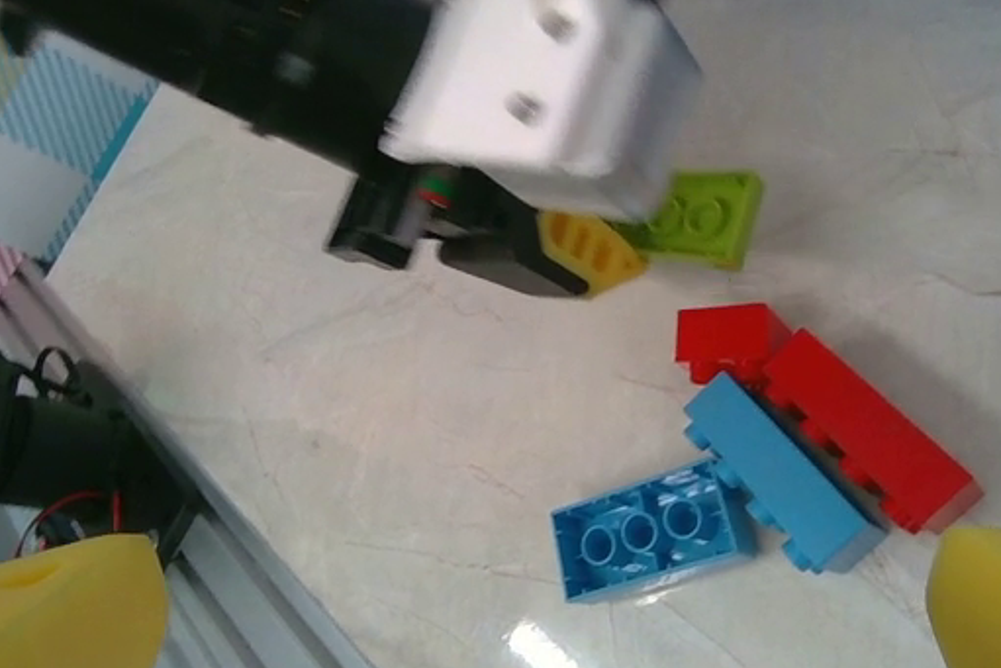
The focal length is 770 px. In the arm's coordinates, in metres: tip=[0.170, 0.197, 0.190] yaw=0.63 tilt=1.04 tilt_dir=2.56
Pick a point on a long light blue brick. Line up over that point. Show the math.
Long light blue brick: at (776, 484)
Where the gripper would land: (857, 633)
Gap right in the image ~ -0.010 m
Gap up in the image ~ 0.039 m
Image right, in the arm's axes = (cos(yaw), sin(yaw)) = (cos(0.63), sin(0.63)) = (0.808, 0.589)
Image up, in the arm's axes = (-sin(yaw), cos(yaw)) = (-0.589, 0.808)
Move = gap right * image right + gap up * image up = -0.010 * (0.808, 0.589) + 0.039 * (-0.589, 0.808) = (-0.031, 0.026) m
New position = tip + move = (0.170, 0.197) + (-0.031, 0.026) = (0.139, 0.223) m
Distance to move = sqrt((-0.031)**2 + 0.026**2) = 0.040 m
Already lined up (within 0.02 m)? 0.040 >= 0.02, so no
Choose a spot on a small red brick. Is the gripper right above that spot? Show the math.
Small red brick: at (733, 334)
Where the gripper would land: (857, 633)
Gap right in the image ~ -0.016 m
Gap up in the image ~ 0.090 m
Image right, in the arm's axes = (cos(yaw), sin(yaw)) = (cos(0.63), sin(0.63)) = (0.808, 0.589)
Image up, in the arm's axes = (-sin(yaw), cos(yaw)) = (-0.589, 0.808)
Move = gap right * image right + gap up * image up = -0.016 * (0.808, 0.589) + 0.090 * (-0.589, 0.808) = (-0.066, 0.063) m
New position = tip + move = (0.170, 0.197) + (-0.066, 0.063) = (0.104, 0.260) m
Distance to move = sqrt((-0.066)**2 + 0.063**2) = 0.091 m
Lined up (within 0.02 m)? 0.091 >= 0.02, so no
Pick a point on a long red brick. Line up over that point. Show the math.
Long red brick: at (864, 431)
Where the gripper would land: (857, 633)
Gap right in the image ~ 0.018 m
Gap up in the image ~ 0.051 m
Image right, in the arm's axes = (cos(yaw), sin(yaw)) = (cos(0.63), sin(0.63)) = (0.808, 0.589)
Image up, in the arm's axes = (-sin(yaw), cos(yaw)) = (-0.589, 0.808)
Move = gap right * image right + gap up * image up = 0.018 * (0.808, 0.589) + 0.051 * (-0.589, 0.808) = (-0.015, 0.052) m
New position = tip + move = (0.170, 0.197) + (-0.015, 0.052) = (0.155, 0.249) m
Distance to move = sqrt((-0.015)**2 + 0.052**2) = 0.054 m
Already lined up (within 0.02 m)? 0.054 >= 0.02, so no
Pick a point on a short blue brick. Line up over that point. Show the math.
Short blue brick: at (655, 533)
Where the gripper would land: (857, 633)
Gap right in the image ~ -0.053 m
Gap up in the image ~ 0.031 m
Image right, in the arm's axes = (cos(yaw), sin(yaw)) = (cos(0.63), sin(0.63)) = (0.808, 0.589)
Image up, in the arm's axes = (-sin(yaw), cos(yaw)) = (-0.589, 0.808)
Move = gap right * image right + gap up * image up = -0.053 * (0.808, 0.589) + 0.031 * (-0.589, 0.808) = (-0.061, -0.006) m
New position = tip + move = (0.170, 0.197) + (-0.061, -0.006) = (0.109, 0.191) m
Distance to move = sqrt((-0.061)**2 + (-0.006)**2) = 0.061 m
Already lined up (within 0.02 m)? 0.061 >= 0.02, so no
